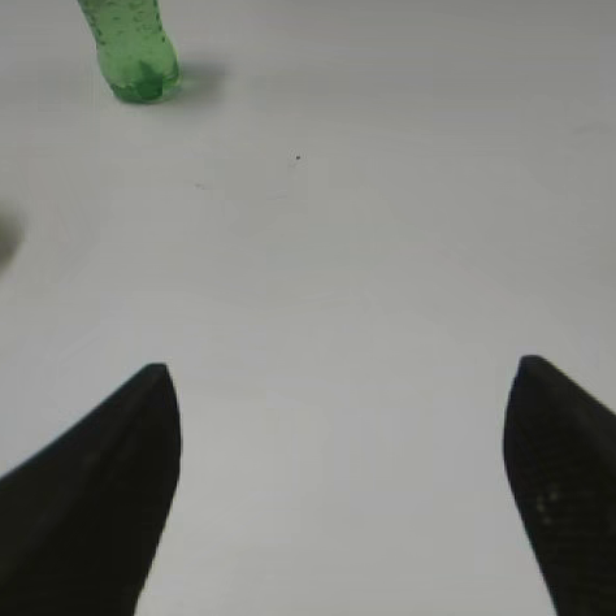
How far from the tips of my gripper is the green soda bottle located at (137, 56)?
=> I estimate 17.3 in.
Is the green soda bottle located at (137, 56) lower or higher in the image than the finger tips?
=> The green soda bottle located at (137, 56) is higher in the image.
